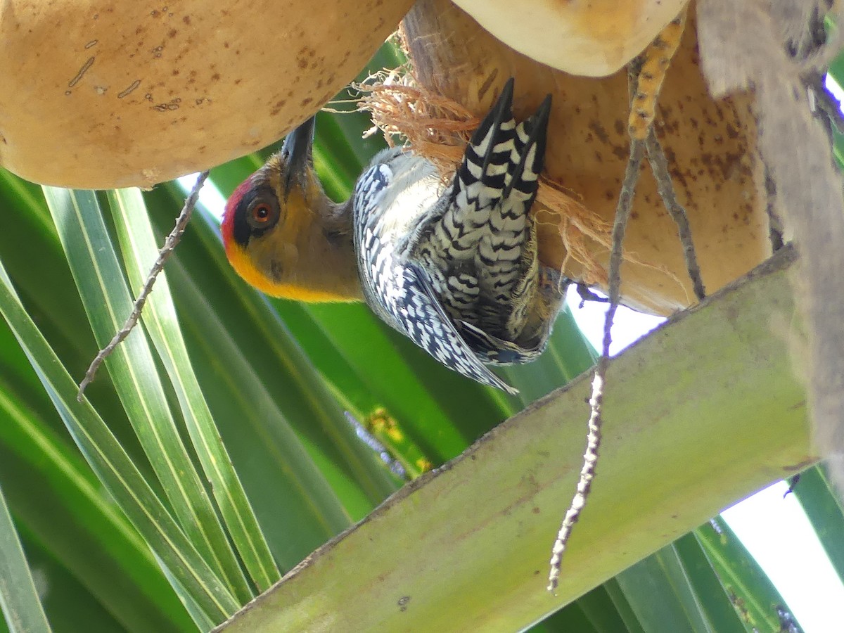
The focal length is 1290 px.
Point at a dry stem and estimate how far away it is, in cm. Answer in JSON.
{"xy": [147, 283], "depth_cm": 59.2}
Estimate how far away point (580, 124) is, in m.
0.60
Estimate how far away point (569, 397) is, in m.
0.51
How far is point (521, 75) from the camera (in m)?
0.61
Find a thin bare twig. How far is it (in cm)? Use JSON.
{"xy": [598, 368], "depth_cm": 47.3}
